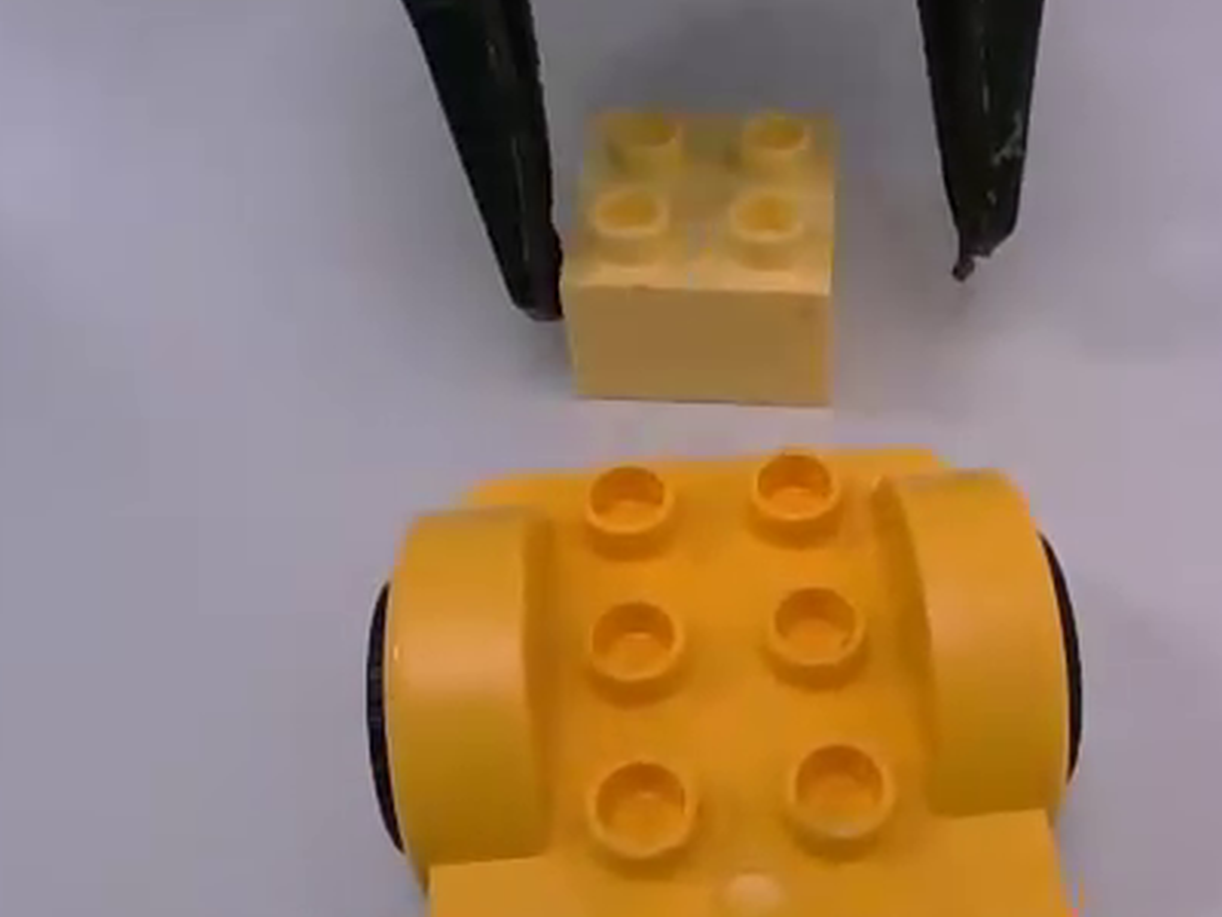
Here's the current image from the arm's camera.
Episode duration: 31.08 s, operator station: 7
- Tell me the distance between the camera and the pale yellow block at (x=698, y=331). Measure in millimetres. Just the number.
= 146
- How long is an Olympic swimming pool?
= 50 metres
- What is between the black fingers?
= a pale yellow block
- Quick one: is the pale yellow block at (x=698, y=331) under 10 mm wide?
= No.
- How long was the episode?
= 31.08 s
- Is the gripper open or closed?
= The gripper is open.
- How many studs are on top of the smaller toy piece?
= It has four studs on top.
